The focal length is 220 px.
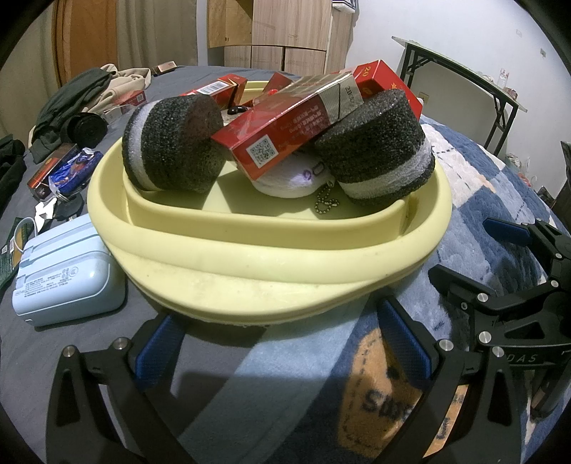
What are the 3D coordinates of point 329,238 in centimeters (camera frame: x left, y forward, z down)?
(-2.0, 8.7, 0.1)

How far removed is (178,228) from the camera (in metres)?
0.088

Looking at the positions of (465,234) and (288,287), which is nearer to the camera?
(288,287)

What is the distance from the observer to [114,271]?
94mm

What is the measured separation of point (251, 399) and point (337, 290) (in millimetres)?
64

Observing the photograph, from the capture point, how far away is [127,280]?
0.362 feet

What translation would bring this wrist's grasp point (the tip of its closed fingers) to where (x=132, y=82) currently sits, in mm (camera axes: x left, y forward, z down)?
(287, 139, -330)

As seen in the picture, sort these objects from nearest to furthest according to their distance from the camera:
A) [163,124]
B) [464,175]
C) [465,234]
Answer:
[163,124] → [465,234] → [464,175]

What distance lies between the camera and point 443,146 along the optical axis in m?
0.201

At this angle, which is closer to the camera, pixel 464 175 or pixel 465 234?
pixel 465 234

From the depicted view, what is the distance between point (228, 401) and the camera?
75 millimetres

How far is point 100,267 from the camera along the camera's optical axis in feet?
0.280

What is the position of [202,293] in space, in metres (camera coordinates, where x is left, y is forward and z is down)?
(0.024, 0.062, 0.018)

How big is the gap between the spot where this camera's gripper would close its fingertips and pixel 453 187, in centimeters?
18.7

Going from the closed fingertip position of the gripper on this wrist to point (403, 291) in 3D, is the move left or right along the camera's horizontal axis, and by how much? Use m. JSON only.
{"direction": "right", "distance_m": 0.070}

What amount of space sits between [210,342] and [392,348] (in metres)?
0.087

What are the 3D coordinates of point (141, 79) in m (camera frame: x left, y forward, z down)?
(0.288, 0.294, -0.322)

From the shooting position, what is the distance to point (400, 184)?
9.3 cm

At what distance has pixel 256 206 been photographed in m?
0.126

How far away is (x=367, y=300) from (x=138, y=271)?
0.106 m

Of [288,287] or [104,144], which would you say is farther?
[104,144]

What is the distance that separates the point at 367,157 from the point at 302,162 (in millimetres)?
38

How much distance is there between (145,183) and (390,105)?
0.132 meters

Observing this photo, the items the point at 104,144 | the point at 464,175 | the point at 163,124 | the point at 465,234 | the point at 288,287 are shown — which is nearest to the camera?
the point at 288,287

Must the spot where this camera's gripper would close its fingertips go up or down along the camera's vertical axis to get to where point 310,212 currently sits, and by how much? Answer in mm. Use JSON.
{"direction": "up", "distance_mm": 48}

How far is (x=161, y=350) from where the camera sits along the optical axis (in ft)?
0.236

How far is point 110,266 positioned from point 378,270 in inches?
5.02
